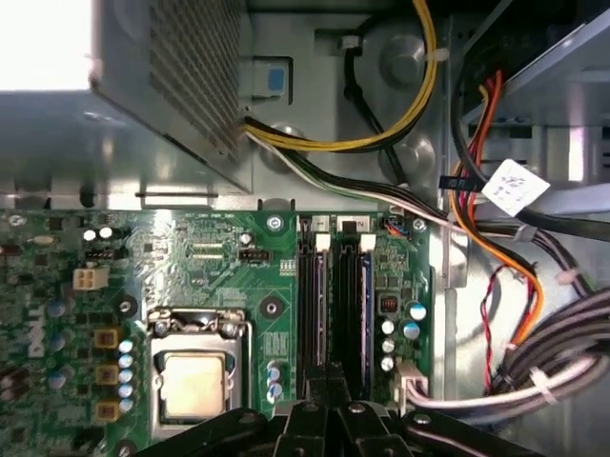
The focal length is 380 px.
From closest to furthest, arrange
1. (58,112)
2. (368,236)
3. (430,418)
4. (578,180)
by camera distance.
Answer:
(58,112), (430,418), (368,236), (578,180)

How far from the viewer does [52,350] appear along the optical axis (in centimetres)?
19.1

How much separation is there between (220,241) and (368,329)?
0.084 meters

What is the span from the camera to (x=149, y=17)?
0.225ft

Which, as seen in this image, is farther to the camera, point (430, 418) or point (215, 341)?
point (215, 341)

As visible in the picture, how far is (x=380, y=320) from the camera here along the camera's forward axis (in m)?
0.182

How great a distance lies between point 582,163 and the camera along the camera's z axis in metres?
0.196

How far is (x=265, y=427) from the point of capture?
10.1 centimetres

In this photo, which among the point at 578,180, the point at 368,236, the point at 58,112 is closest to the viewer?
the point at 58,112

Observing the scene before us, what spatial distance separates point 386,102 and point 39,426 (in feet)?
0.806

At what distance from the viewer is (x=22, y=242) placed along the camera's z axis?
192 millimetres

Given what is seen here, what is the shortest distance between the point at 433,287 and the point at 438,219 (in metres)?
0.039

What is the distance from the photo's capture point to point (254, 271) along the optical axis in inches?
7.53

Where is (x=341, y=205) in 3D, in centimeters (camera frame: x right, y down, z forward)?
(2.0, -1.4, 19.7)

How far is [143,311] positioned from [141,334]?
1.1cm

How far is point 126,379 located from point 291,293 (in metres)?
0.091

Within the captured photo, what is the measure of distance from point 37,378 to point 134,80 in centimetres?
19.5

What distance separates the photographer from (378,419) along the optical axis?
101 mm

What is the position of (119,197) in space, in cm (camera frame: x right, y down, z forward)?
(-9.6, -1.8, 19.7)

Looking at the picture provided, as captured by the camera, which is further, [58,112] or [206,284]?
[206,284]

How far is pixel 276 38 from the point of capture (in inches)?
7.96

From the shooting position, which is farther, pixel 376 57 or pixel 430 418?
pixel 376 57

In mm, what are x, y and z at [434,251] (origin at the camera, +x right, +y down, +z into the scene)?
(69, 10, 198)
